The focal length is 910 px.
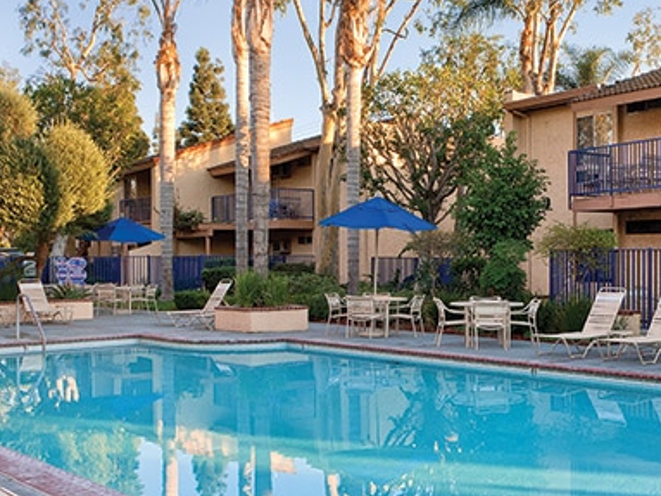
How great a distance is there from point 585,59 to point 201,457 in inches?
1087

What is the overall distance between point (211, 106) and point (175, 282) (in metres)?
19.7

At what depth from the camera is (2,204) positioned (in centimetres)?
2521

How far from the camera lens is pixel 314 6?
27.9 m

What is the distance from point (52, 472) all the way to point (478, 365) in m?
8.92

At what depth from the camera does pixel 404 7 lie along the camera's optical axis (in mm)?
28311

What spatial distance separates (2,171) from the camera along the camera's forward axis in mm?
25234

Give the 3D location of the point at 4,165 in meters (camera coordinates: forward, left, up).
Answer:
(25.29, 8.35, 2.20)

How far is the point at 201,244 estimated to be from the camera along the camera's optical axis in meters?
40.4

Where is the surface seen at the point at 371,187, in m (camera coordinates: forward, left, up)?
(25.97, -1.25, 1.73)

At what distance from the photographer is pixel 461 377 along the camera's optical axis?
14.7m

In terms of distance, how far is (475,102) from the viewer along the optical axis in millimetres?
25206

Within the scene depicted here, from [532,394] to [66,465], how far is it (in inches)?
253

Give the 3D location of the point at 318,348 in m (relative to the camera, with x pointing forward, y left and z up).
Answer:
(18.21, 0.17, -1.96)

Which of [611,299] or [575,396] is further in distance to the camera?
[611,299]

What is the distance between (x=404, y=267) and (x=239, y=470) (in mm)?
19808

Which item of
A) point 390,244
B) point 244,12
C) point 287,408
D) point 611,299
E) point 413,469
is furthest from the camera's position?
point 390,244

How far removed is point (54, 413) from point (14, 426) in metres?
0.90

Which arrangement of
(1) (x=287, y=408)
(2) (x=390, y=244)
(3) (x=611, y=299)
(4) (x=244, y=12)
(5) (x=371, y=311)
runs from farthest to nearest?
1. (2) (x=390, y=244)
2. (4) (x=244, y=12)
3. (5) (x=371, y=311)
4. (3) (x=611, y=299)
5. (1) (x=287, y=408)

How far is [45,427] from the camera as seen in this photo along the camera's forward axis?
1183cm

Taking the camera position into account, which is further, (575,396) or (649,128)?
(649,128)

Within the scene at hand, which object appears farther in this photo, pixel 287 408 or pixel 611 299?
pixel 611 299

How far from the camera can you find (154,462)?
32.3 feet
